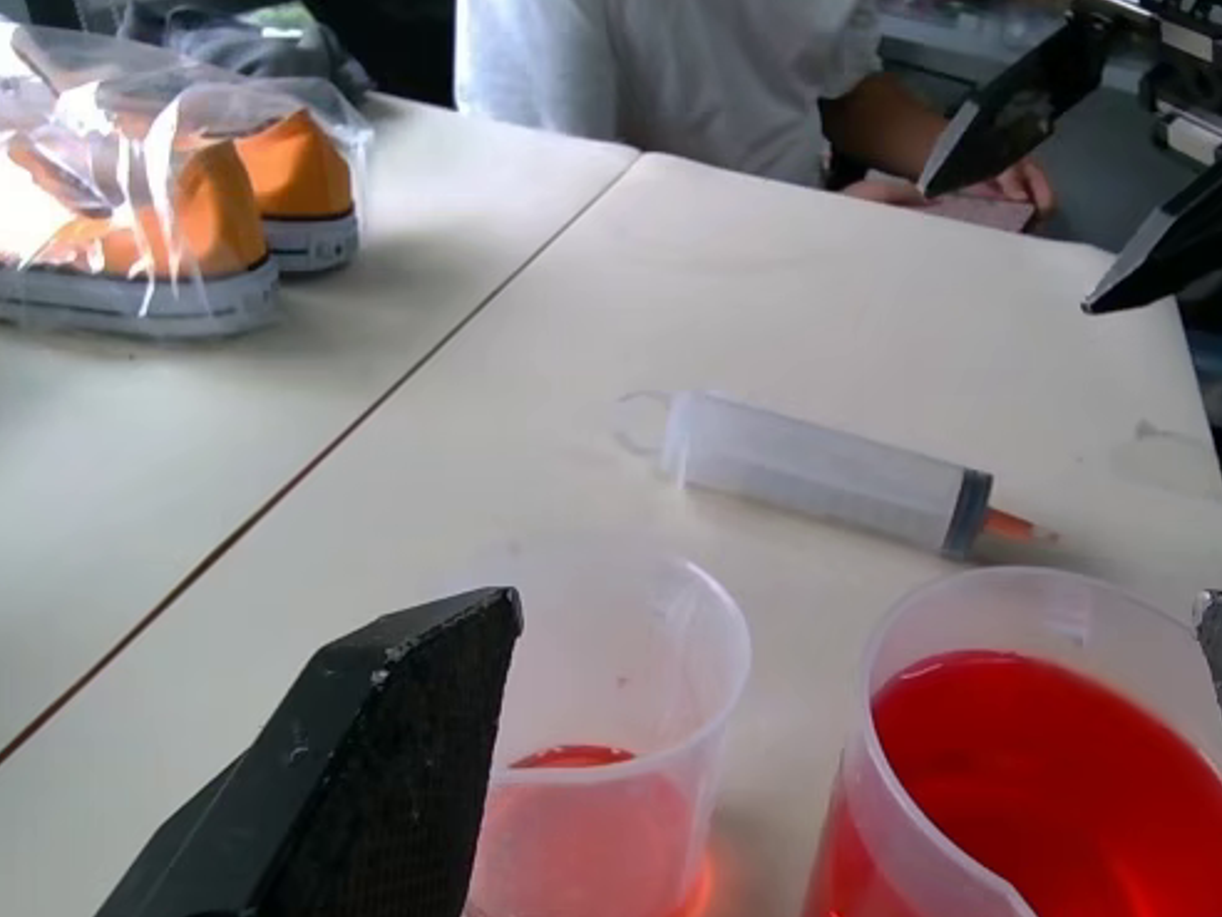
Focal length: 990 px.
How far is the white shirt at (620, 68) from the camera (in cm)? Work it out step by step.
True size ≈ 41.4 cm
Edge pixels: (458, 68), (878, 68)
Size in the image = 878 - 458 = 420 px
Depth = focal length * true size / size in the image = 990 * 41.4 / 420 = 97.6 cm
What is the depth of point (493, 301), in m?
0.504
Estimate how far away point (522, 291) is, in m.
0.516
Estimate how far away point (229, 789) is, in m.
0.064
